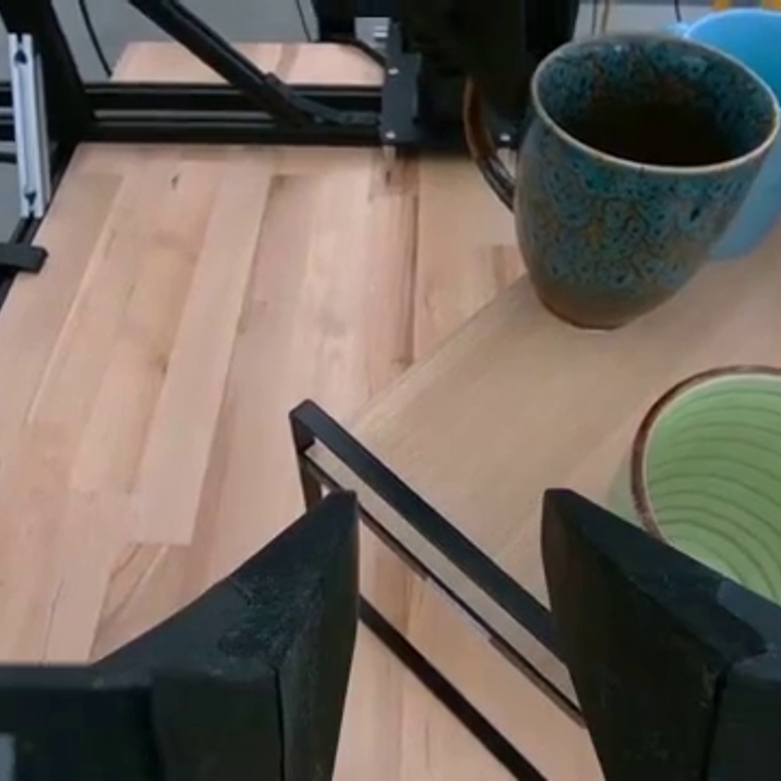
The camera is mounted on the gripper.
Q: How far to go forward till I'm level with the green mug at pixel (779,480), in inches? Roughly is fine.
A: 4 in
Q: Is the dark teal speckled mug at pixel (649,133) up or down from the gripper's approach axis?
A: Up
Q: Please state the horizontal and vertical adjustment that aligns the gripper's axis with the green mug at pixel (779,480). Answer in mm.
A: Right by 116 mm / down by 50 mm
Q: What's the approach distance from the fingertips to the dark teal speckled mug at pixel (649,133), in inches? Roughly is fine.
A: 10 in
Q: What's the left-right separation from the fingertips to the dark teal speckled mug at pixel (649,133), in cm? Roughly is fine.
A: Right by 11 cm
